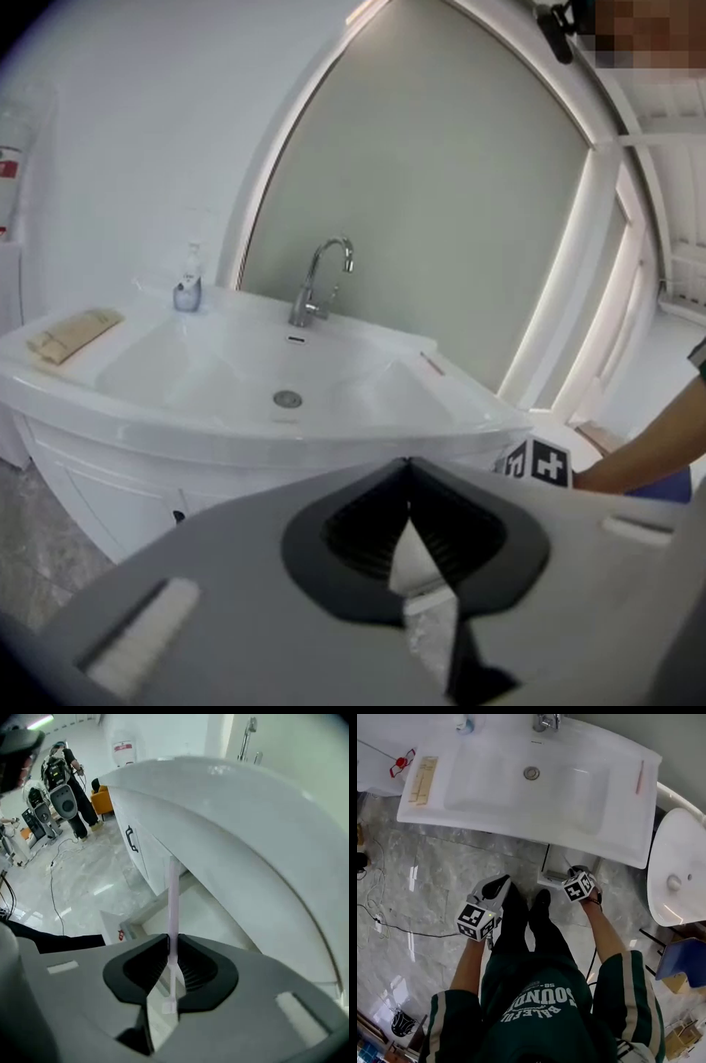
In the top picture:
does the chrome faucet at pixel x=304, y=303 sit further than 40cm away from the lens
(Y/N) Y
